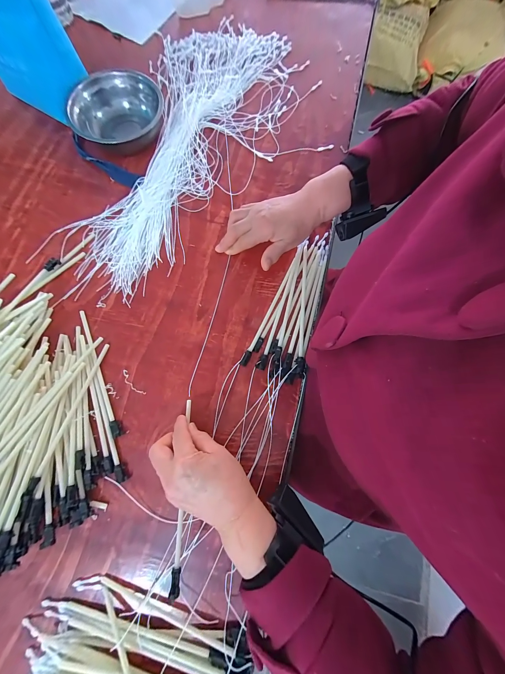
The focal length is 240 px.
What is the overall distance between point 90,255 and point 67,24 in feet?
1.965

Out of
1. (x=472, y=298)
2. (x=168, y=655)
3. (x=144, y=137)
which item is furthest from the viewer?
(x=144, y=137)

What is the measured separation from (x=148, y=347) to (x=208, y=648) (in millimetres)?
367

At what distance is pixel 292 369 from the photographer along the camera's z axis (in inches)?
13.31

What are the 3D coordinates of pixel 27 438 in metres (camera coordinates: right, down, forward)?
(-0.278, 0.125, 0.292)

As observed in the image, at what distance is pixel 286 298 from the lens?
1.248 feet

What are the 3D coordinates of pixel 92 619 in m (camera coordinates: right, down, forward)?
(-0.189, 0.333, 0.279)

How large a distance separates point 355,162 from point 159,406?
0.429 metres

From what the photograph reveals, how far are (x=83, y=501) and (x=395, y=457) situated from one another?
0.362m

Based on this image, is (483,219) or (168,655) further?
(168,655)

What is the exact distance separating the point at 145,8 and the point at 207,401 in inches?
36.26

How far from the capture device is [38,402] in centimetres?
30.5

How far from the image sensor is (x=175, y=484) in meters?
0.239

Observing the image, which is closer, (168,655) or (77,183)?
(168,655)

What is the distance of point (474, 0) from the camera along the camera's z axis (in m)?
1.353

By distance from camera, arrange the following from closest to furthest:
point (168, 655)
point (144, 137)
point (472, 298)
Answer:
point (472, 298)
point (168, 655)
point (144, 137)

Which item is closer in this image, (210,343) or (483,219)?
(483,219)

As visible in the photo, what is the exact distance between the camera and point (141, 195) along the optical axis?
1.312 ft

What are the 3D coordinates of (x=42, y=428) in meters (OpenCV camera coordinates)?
(-0.267, 0.116, 0.301)

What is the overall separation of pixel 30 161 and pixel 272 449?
65.7cm

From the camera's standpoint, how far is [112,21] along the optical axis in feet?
1.883

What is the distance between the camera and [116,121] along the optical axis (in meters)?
0.447

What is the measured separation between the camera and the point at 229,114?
45.8cm
